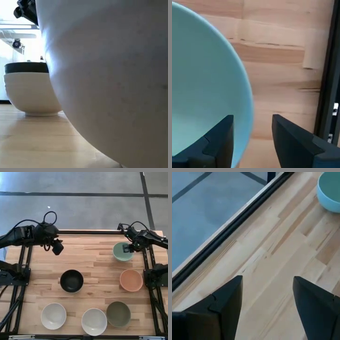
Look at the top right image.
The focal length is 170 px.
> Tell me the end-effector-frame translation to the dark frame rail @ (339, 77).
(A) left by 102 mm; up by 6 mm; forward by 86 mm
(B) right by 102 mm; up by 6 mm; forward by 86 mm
B
